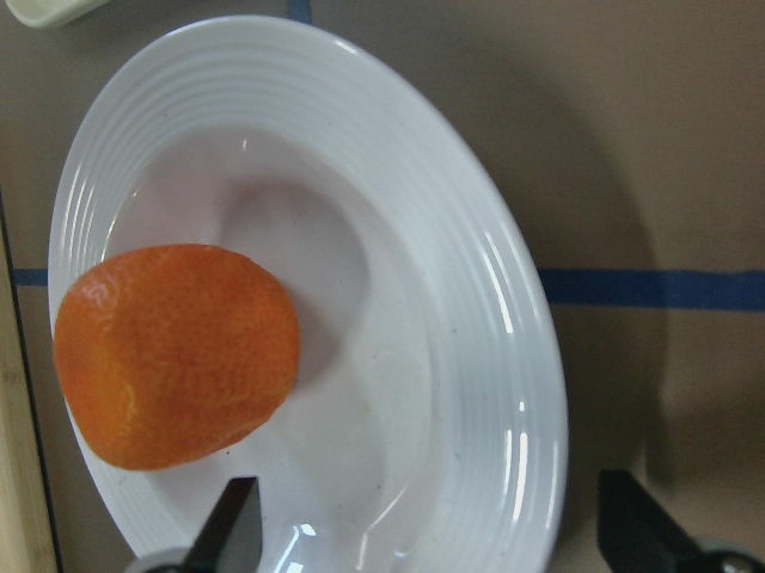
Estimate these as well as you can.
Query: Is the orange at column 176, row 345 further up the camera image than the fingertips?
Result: Yes.
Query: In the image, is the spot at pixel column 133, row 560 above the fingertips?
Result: No.
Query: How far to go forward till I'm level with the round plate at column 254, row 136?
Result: Approx. 2.5 cm.
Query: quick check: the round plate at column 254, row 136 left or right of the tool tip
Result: Left.
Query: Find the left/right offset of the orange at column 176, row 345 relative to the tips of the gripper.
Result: Left by 7.1 cm.
